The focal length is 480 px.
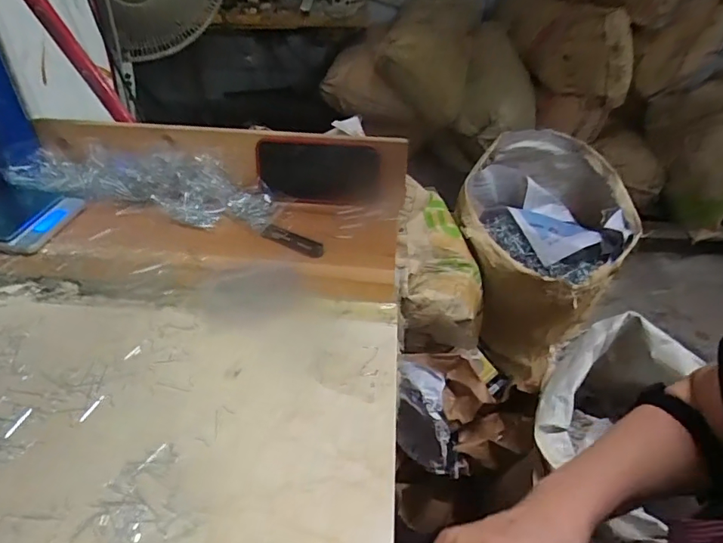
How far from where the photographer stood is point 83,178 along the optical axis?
613 millimetres

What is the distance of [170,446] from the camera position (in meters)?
0.368

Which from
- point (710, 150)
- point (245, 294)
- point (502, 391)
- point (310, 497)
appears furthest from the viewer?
point (710, 150)

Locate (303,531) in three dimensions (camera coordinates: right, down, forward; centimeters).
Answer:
(-3.9, 17.5, 32.3)

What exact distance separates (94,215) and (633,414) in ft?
2.036

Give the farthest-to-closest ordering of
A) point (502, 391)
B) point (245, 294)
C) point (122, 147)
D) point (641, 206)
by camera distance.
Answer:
point (641, 206), point (502, 391), point (122, 147), point (245, 294)

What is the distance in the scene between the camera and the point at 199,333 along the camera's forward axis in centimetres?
45.8

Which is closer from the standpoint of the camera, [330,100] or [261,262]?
[261,262]

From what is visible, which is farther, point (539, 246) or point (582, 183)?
point (582, 183)

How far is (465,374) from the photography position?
2.474 feet

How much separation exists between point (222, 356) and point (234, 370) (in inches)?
0.73

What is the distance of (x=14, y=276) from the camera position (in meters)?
0.504

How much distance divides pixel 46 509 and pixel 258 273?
0.274 meters

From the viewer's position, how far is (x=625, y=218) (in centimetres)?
81.6

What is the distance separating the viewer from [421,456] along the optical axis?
0.691 meters

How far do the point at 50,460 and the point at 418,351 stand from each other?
1.871 feet

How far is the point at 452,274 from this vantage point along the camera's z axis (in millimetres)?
801

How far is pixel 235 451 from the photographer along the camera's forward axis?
0.367 m

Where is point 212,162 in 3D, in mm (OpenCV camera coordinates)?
(-192, -139, 618)

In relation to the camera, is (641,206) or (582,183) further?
(641,206)

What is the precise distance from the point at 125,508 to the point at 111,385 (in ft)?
0.376

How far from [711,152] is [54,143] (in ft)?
5.939

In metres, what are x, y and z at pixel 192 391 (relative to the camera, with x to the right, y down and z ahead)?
(-0.143, 0.102, 0.407)
